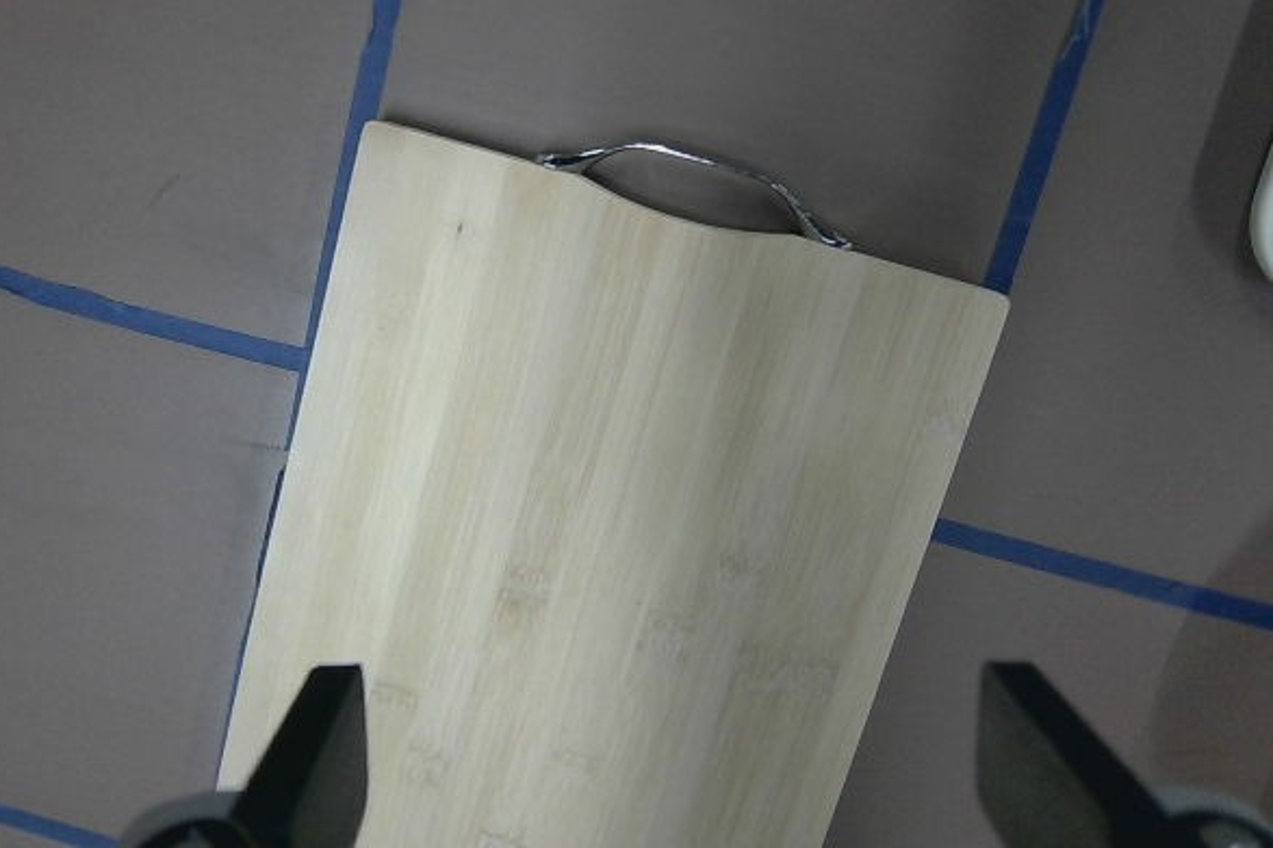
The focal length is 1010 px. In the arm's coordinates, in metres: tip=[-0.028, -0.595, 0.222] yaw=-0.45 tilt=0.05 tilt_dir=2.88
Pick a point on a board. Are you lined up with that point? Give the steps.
Board: pixel (625, 452)
Spot straight below the gripper: (653, 414)
Gap right in the picture: about -0.011 m
Gap up in the picture: about -0.014 m
Picture right, in the arm's axes = (cos(yaw), sin(yaw)) = (cos(-0.45), sin(-0.45)) = (0.900, -0.435)
Picture up, in the arm's axes = (-sin(yaw), cos(yaw)) = (0.435, 0.900)
Move = gap right * picture right + gap up * picture up = -0.011 * (0.900, -0.435) + (-0.014) * (0.435, 0.900) = (-0.016, -0.008) m
Target = tip + move = (-0.028, -0.595) + (-0.016, -0.008) = (-0.044, -0.603) m
Length of the move = sqrt((-0.016)^2 + (-0.008)^2) = 0.018 m
Lined up (within 0.02 m)? 0.018 < 0.02, so yes
